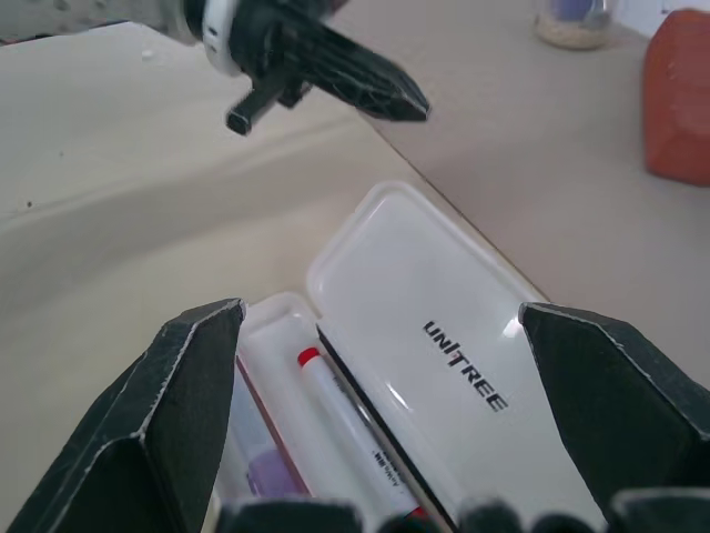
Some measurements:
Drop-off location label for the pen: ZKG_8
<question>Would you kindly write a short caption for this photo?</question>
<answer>Robot gripper over an open white case</answer>
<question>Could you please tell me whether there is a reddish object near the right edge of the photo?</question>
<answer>Yes, there is a reddish object near the right edge.</answer>
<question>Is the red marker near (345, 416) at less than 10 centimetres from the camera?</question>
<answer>no</answer>
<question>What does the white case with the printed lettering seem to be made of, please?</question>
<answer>Smooth, glossy plastic</answer>
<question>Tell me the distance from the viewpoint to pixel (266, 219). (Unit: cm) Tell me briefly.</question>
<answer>Close to 32.1 centimetres.</answer>
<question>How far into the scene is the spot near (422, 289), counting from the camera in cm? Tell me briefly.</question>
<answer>Its depth is about 22.7 centimetres.</answer>
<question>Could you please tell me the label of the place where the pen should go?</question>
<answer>The pen should go to the location labelled ZKG_8.</answer>
